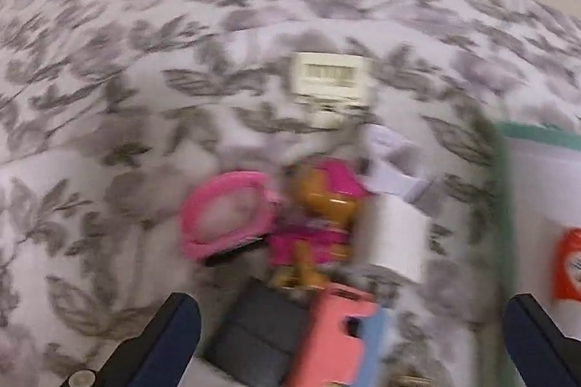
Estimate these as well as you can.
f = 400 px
- Is the breadth of the pink watch at column 198, row 247 smaller than 9 cm?
- yes
